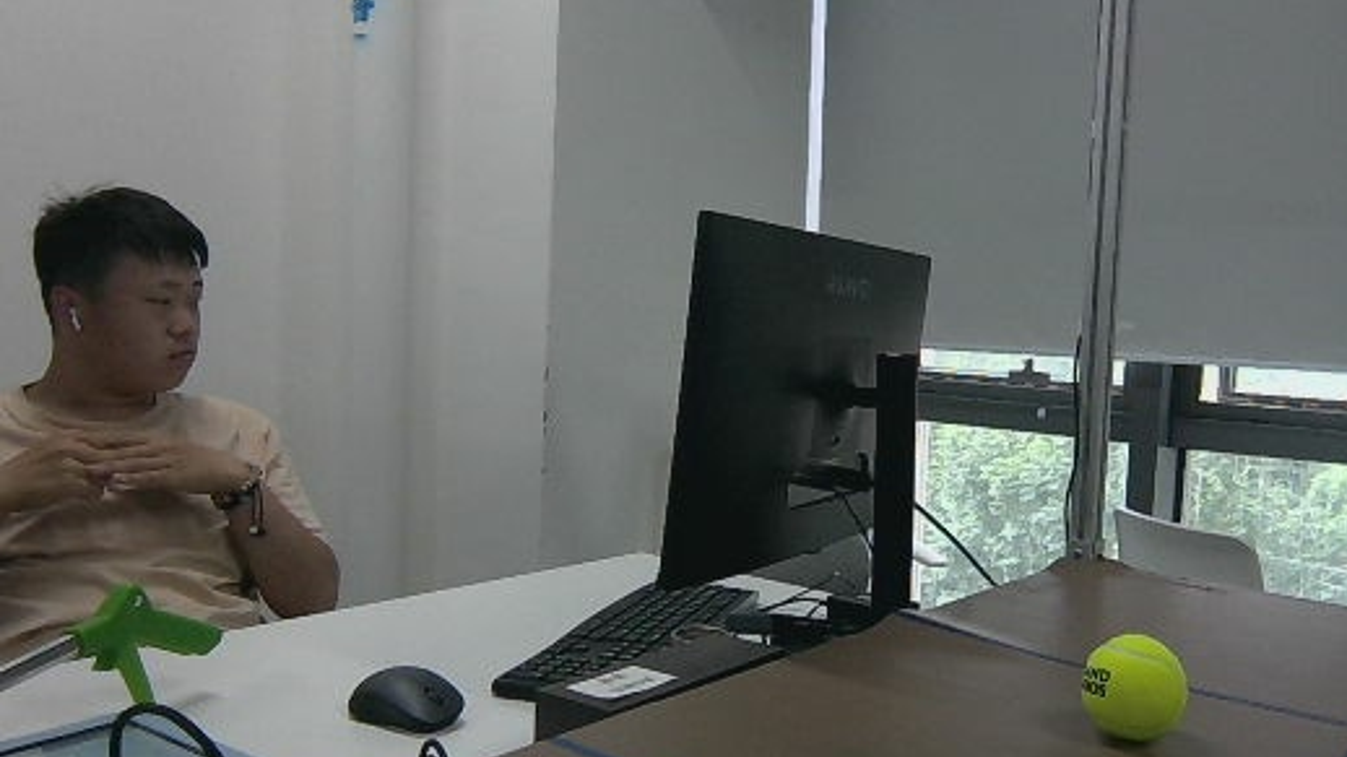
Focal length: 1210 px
the springy tennis ball seen at (1135, 693) observed depth ... 77 centimetres
width of the springy tennis ball seen at (1135, 693) in scene ... 7 centimetres
